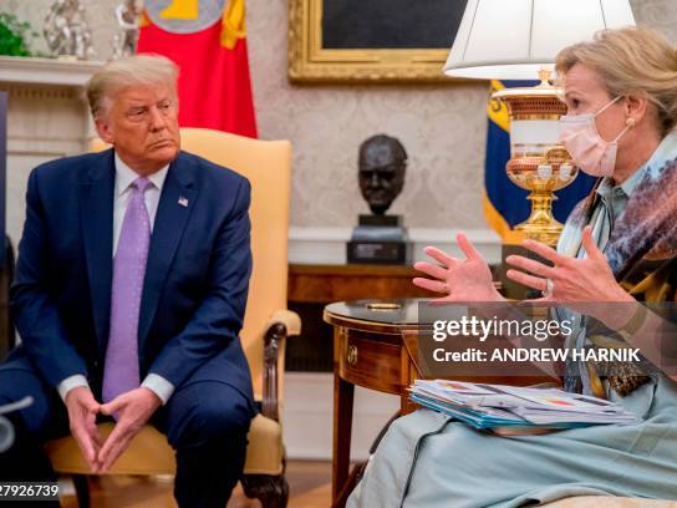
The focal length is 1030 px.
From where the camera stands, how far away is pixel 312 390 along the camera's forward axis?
14.8 ft

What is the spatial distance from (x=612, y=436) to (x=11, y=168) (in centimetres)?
332

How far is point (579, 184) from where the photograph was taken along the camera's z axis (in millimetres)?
3807

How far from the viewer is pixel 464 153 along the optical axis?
14.7 ft

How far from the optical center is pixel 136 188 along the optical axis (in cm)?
289

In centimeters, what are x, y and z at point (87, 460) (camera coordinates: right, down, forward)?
(-63, 52, 259)

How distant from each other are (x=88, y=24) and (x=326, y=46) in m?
1.05

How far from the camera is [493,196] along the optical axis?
4079 mm

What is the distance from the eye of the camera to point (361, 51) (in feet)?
14.5

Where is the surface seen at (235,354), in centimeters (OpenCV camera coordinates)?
(-29, 28, 287)

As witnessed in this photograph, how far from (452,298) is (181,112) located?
7.43 ft

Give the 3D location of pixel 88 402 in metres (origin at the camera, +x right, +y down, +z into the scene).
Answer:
(-0.63, 0.38, 2.60)

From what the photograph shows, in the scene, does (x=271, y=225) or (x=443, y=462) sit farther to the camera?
(x=271, y=225)

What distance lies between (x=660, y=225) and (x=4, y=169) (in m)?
2.80

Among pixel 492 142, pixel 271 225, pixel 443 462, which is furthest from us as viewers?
pixel 492 142

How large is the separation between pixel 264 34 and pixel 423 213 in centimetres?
105

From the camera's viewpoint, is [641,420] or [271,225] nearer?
[641,420]

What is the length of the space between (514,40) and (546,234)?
56 centimetres

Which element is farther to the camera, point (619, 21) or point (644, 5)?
point (644, 5)

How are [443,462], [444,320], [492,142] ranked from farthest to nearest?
[492,142] → [444,320] → [443,462]

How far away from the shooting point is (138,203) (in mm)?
2872

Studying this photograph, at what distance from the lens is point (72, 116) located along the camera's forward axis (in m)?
4.44

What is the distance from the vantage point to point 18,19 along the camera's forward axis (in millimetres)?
4480
